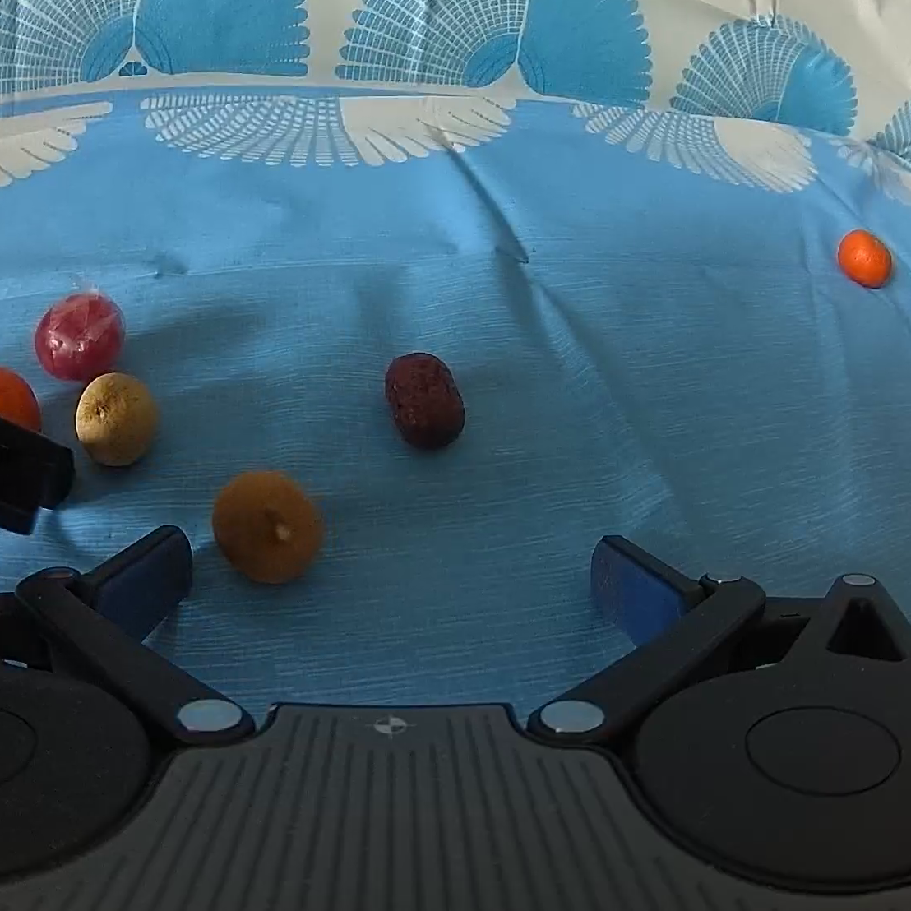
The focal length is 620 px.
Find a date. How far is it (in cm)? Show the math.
Pixel: (423, 400)
Opposite edges: (390, 412), (458, 389)
Size in pixels = sqrt((458 - 390)^2 + (412 - 389)^2) = 72 px
Real size: about 2.1 cm
Depth = focal length * real size / size in pixels = 620 * 2.1 / 72 = 18.1 cm
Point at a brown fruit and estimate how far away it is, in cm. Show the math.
Pixel: (267, 524)
Opposite edges: (230, 480), (303, 574)
Size in pixels = sqrt((303 - 230)^2 + (574 - 480)^2) = 119 px
Real size: about 2.8 cm
Depth = focal length * real size / size in pixels = 620 * 2.8 / 119 = 14.6 cm
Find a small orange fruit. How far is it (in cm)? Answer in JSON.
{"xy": [865, 257], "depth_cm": 28.0}
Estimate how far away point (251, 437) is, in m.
0.18
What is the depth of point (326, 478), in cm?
16.8
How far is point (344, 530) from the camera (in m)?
0.15
